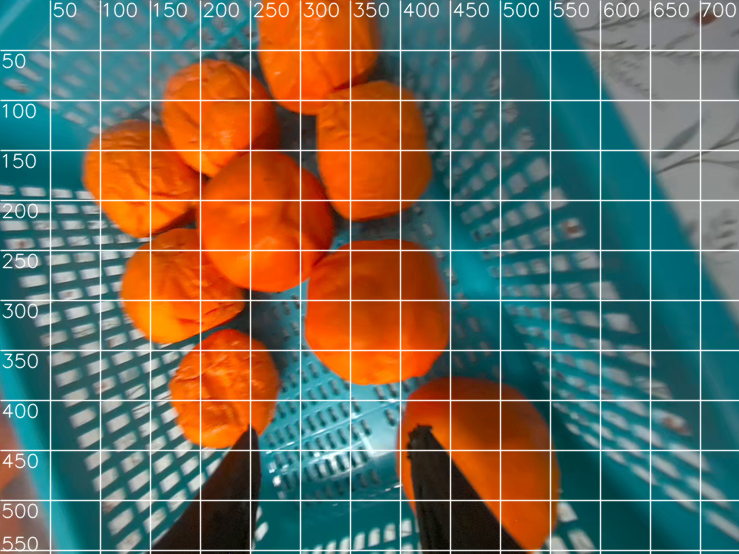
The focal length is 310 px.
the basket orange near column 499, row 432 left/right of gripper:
right
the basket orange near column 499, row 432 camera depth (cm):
13.3
